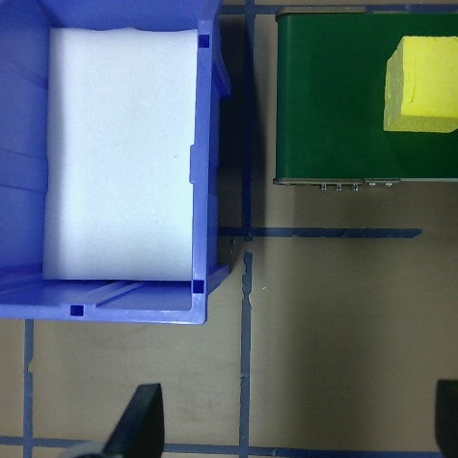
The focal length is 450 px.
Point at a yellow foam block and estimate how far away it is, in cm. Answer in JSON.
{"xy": [433, 71], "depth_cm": 33.9}
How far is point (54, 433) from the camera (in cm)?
49.8
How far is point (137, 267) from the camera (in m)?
0.448
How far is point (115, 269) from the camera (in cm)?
44.9
